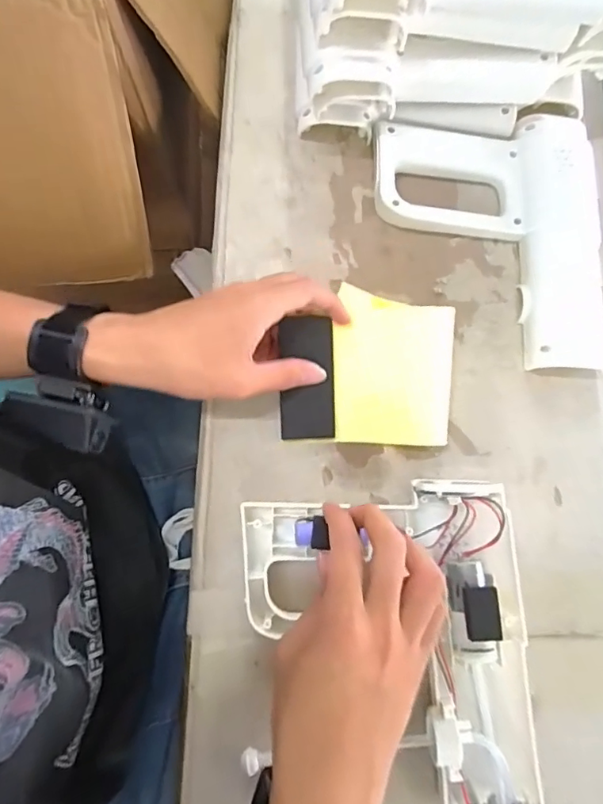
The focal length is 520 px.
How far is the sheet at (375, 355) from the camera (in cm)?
38.3
